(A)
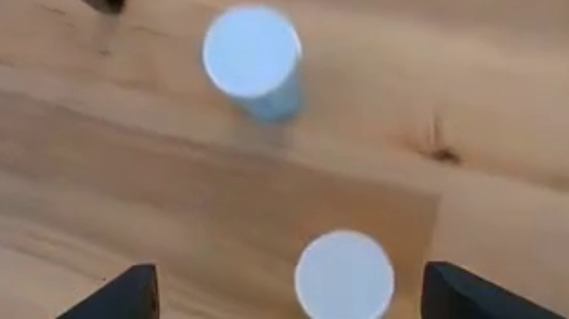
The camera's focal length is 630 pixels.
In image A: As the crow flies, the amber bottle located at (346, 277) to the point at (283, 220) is 69mm.
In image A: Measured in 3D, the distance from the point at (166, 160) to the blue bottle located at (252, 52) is 80mm.
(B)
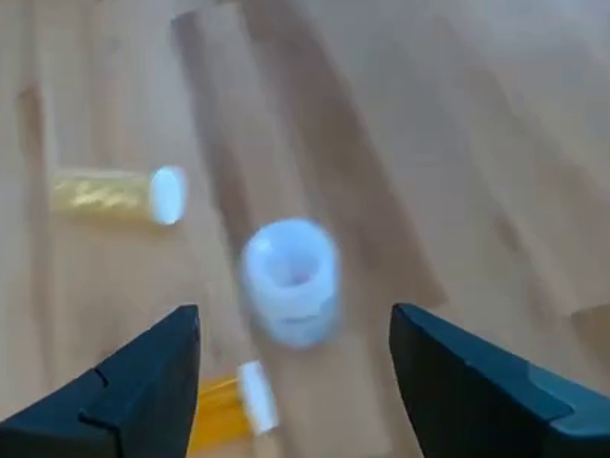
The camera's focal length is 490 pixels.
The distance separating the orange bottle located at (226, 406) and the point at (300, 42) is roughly 211mm.
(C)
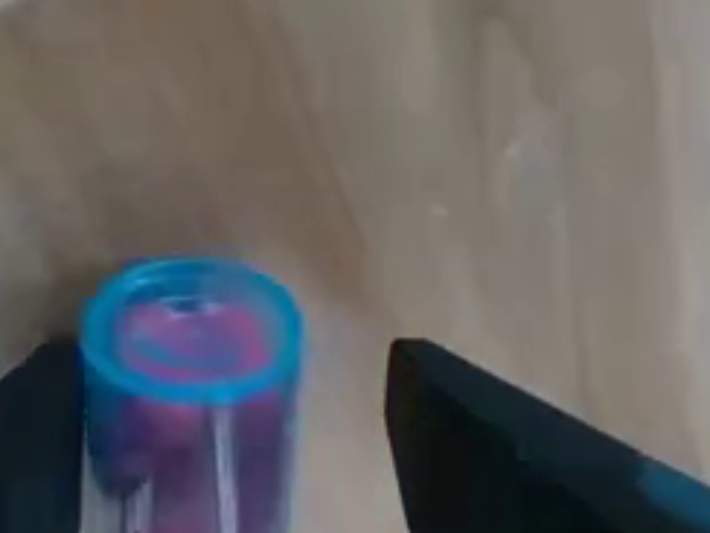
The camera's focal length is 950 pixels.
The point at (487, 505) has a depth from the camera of 85mm.
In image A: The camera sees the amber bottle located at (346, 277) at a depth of 165mm.
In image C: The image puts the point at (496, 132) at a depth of 110mm.
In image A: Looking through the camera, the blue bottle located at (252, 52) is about 173mm away.
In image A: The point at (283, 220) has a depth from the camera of 231mm.
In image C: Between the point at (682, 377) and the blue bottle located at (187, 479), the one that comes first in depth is the blue bottle located at (187, 479).
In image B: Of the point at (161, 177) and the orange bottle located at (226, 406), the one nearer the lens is the orange bottle located at (226, 406).
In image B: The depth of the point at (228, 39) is 300mm.
